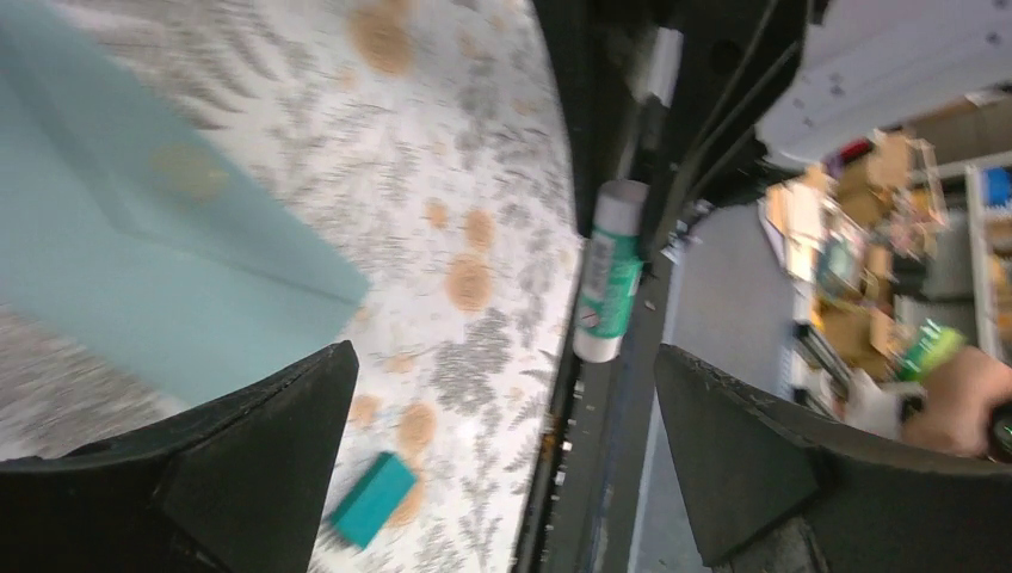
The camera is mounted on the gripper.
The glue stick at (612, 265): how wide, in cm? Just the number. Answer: 2.1
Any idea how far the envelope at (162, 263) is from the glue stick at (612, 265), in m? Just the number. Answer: 0.208
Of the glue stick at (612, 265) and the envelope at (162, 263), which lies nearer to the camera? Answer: glue stick
